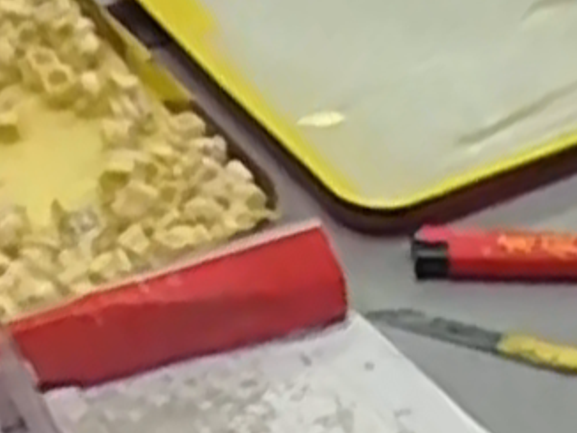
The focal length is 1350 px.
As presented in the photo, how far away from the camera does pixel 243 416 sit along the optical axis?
412mm

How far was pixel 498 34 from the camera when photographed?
579 mm

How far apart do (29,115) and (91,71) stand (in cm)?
3.4

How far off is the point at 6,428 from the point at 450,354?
138mm

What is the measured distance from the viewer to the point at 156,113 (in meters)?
0.512

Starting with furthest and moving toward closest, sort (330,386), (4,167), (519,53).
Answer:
(519,53) > (4,167) > (330,386)

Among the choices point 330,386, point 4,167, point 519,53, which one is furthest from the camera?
point 519,53

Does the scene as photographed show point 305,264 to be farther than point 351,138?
No

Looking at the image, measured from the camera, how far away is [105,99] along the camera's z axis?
1.695 ft

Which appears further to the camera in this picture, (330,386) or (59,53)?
(59,53)

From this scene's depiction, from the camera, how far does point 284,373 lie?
0.424 metres

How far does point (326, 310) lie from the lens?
439 millimetres

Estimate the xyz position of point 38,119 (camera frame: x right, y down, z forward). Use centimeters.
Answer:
(-9.5, -3.7, 52.0)

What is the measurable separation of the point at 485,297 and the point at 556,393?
0.053 metres

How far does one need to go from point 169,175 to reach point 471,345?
12.2 centimetres

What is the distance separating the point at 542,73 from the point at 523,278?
0.122m

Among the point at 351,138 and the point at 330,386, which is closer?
the point at 330,386

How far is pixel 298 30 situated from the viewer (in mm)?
574

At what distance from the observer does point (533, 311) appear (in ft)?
1.510

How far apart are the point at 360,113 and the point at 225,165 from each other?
0.077 m

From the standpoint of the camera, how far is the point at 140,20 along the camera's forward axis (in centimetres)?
55.5

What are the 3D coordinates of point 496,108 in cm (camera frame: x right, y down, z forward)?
(8.2, -4.3, 53.1)

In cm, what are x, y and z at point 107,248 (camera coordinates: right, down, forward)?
(-6.0, 1.1, 45.1)
